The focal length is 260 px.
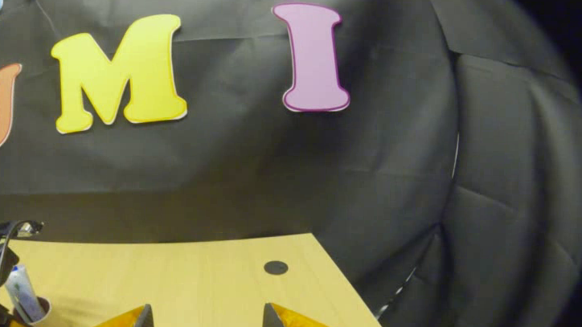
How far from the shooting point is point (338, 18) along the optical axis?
553 mm

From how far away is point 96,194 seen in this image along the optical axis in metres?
0.50

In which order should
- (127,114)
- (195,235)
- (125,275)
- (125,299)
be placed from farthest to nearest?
(195,235) → (127,114) → (125,275) → (125,299)

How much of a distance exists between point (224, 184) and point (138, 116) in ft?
0.90

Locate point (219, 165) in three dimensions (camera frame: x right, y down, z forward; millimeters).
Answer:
(-163, 5, 579)

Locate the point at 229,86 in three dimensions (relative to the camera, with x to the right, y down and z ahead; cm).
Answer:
(-12.7, -20.0, 54.8)

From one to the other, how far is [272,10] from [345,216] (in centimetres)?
62.8

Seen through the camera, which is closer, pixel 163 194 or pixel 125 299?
pixel 125 299

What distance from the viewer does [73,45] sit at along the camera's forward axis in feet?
1.39

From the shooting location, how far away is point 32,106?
0.41 meters

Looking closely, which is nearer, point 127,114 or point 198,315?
point 198,315

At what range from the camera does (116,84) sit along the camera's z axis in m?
0.48

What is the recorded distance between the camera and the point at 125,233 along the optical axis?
0.54 metres

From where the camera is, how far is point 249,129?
57.7cm

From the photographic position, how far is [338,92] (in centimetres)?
59.0

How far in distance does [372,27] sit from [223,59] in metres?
0.42

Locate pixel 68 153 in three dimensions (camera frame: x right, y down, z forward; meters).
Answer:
(-0.542, -0.052, 0.467)

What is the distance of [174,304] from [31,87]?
2.428 ft

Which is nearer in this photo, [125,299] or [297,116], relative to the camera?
[125,299]

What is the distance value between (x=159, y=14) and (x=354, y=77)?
0.50 meters

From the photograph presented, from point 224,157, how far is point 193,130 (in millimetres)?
102

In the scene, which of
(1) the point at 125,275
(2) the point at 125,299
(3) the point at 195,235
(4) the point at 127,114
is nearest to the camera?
(2) the point at 125,299

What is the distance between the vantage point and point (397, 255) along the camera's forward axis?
76.0 centimetres
